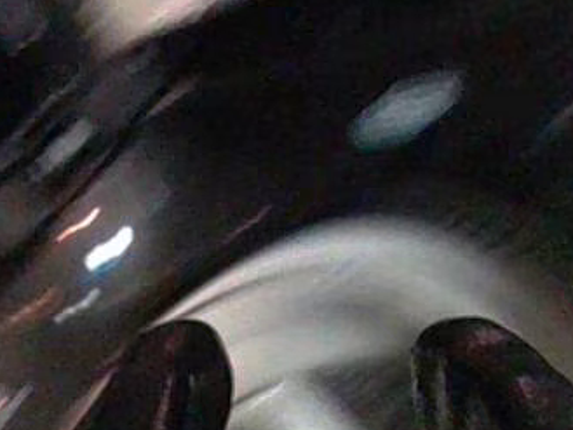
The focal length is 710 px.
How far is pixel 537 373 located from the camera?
0.257 ft

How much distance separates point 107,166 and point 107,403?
401mm

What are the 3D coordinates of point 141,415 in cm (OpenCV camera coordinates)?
(-1.5, 2.1, 7.2)

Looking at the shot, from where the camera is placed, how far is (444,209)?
348 mm

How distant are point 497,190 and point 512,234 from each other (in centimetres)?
2.1

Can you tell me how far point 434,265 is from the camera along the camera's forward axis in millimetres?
349

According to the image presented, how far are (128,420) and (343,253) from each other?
0.329 m

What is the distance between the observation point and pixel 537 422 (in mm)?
71

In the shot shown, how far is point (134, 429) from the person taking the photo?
7.0 centimetres

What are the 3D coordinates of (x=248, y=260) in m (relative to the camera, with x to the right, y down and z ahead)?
(-0.024, 0.028, 0.430)

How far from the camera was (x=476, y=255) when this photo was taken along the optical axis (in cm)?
32.8

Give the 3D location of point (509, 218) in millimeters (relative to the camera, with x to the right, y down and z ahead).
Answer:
(97, 2, 313)

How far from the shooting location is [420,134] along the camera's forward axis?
1.139ft

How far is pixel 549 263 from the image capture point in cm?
28.8

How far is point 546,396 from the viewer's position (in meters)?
0.074
